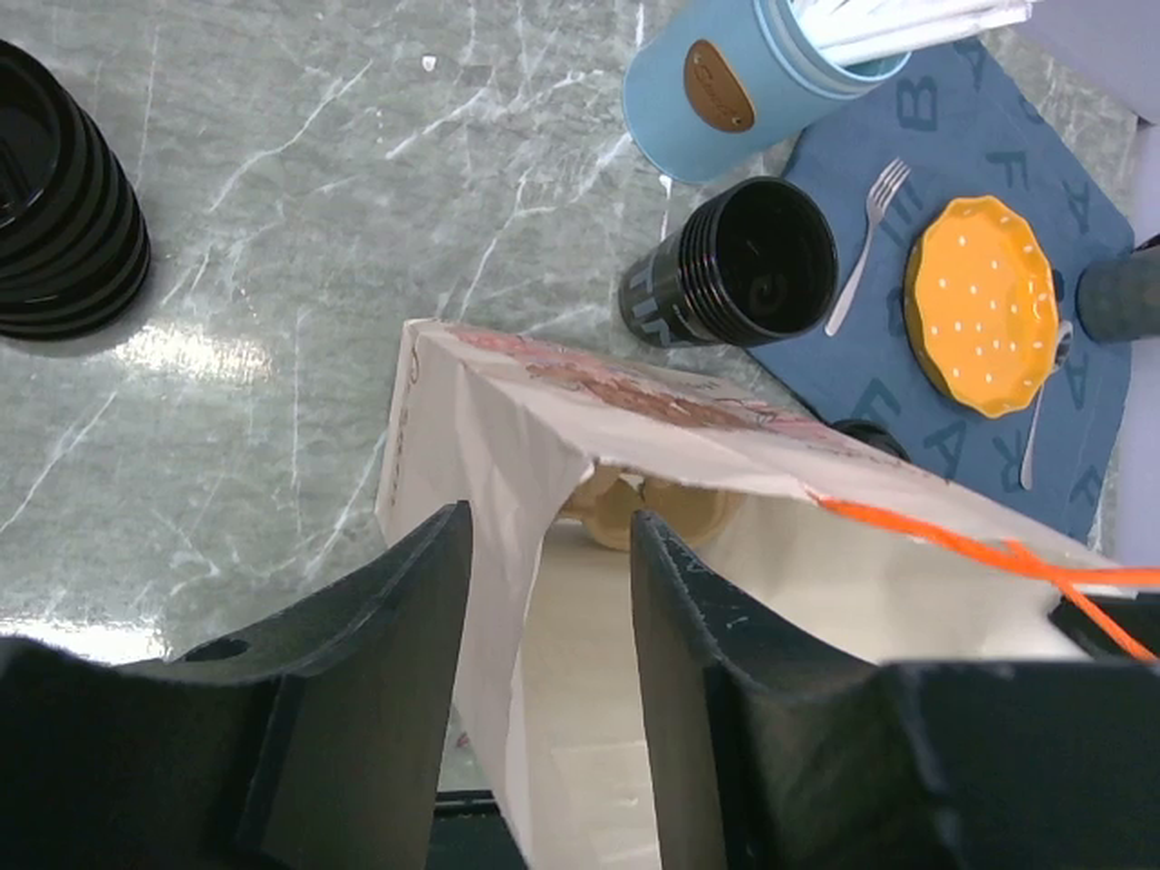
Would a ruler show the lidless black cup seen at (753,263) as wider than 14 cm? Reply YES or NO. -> NO
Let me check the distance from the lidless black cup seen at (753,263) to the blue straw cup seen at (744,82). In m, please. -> About 0.103 m
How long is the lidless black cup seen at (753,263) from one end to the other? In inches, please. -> About 5.4 in
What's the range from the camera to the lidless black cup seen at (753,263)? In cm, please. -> About 44.1 cm
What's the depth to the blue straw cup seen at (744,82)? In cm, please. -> About 40.2 cm
